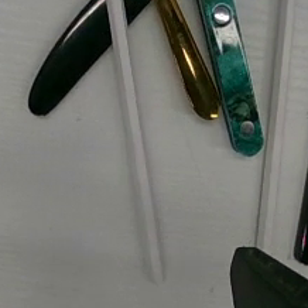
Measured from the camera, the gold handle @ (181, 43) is 9 inches away.
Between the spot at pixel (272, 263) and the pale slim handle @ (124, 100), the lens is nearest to the spot at pixel (272, 263).
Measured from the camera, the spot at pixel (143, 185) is 9 inches away.
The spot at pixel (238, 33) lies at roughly 9 inches from the camera.
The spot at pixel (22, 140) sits 9 inches from the camera.
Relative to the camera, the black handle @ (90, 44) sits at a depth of 8 inches.
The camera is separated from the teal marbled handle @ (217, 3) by 8 inches.
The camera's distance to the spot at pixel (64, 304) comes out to 9 inches.
